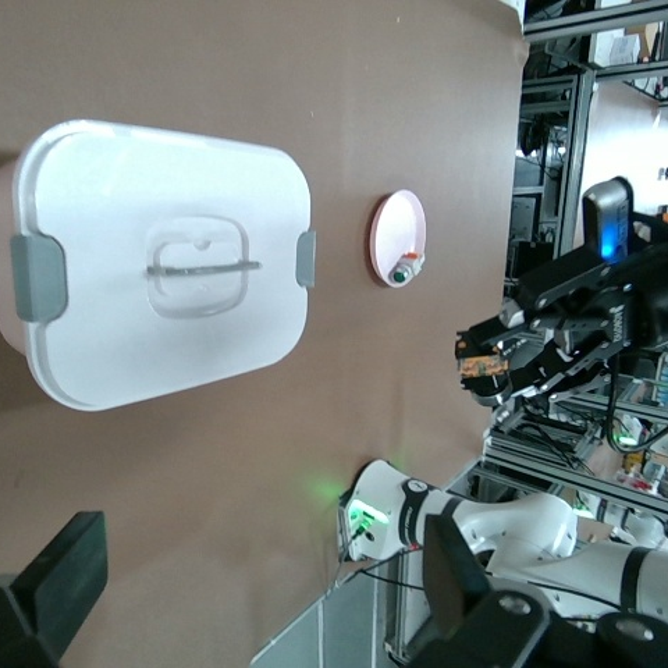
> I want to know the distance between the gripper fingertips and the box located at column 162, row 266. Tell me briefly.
361 mm away.
